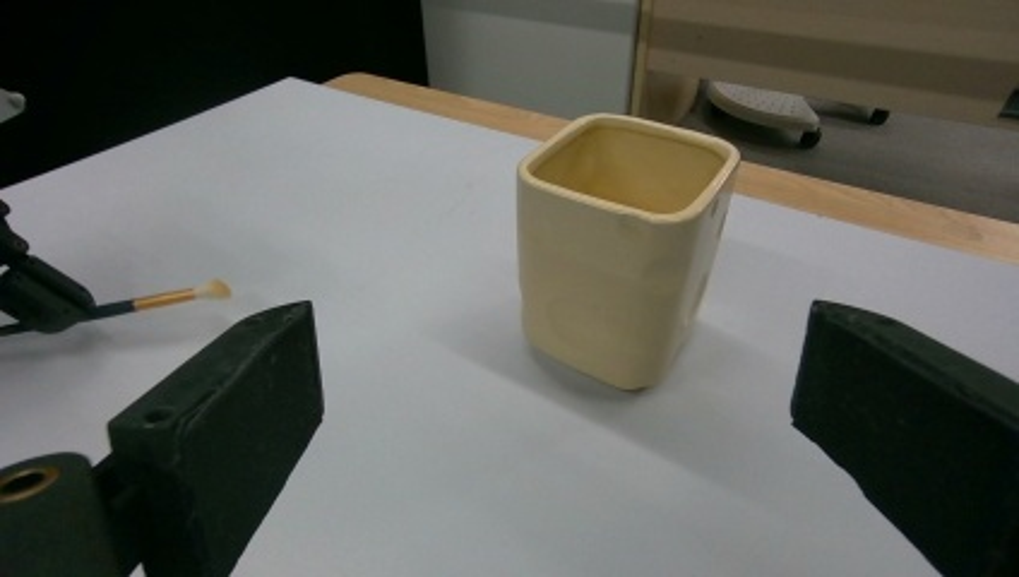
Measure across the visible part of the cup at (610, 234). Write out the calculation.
Physical span ≈ 12.5 cm
Edge pixels: (574, 365), (641, 122)
Apparent span = √((641 - 574)² + (365 - 122)²) = 252 px
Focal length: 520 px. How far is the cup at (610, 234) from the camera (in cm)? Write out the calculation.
Depth = focal length × physical span / apparent span = 520 × 12.5 / 252 = 25.8 cm
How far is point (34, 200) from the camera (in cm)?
43.8
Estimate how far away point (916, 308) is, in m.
0.303
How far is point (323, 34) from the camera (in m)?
1.511
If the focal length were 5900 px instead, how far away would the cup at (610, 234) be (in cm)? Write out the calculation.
Depth = focal length × physical span / apparent span = 5900 × 12.5 / 252 = 292.7 cm
